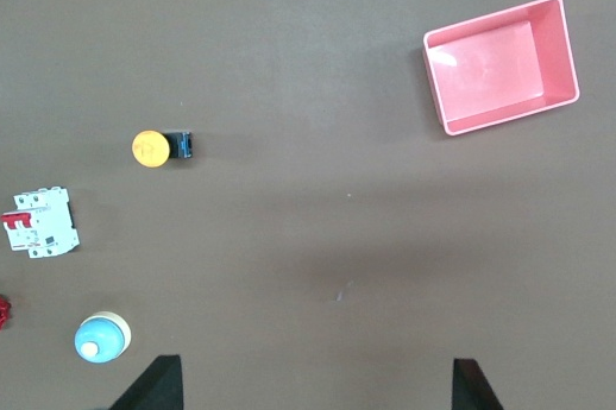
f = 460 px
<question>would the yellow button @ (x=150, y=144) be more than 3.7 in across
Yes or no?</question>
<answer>no</answer>
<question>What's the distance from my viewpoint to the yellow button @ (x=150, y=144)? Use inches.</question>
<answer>About 18.9 in.</answer>
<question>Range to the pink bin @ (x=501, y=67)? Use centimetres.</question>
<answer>53.9 cm, roughly.</answer>
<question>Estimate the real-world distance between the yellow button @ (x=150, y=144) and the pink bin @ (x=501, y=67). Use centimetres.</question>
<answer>Estimated: 40.3 cm.</answer>
